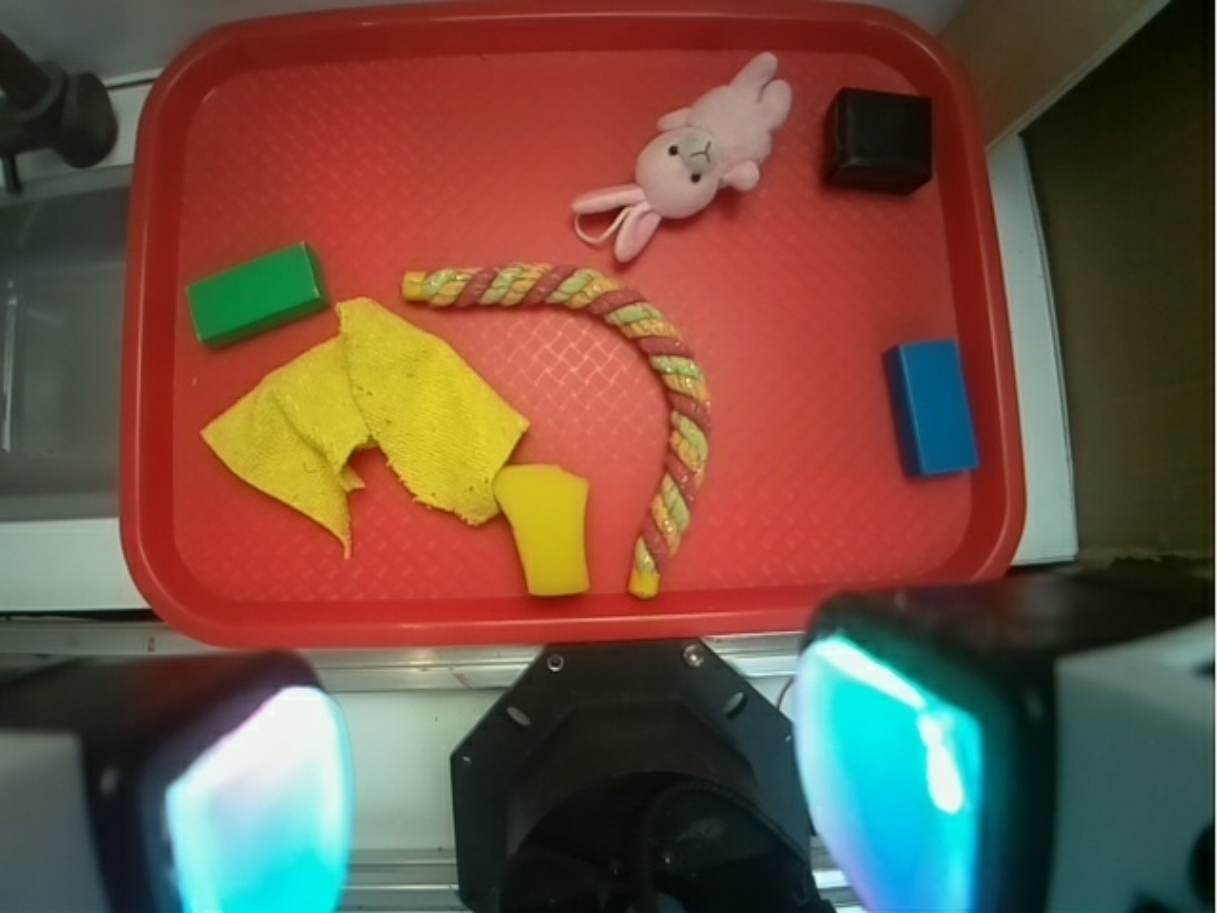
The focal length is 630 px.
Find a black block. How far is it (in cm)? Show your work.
Location: (875, 139)
Endpoints: (823, 136), (933, 147)
Size in the image = sqrt((933 - 823)^2 + (147 - 136)^2) = 111 px
Actual size ≈ 5.0 cm
Distance = focal length * actual size / size in the image = 630 * 5.0 / 111 = 28.4 cm
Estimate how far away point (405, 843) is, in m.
0.272
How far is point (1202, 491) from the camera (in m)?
0.224
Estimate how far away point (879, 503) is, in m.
0.285
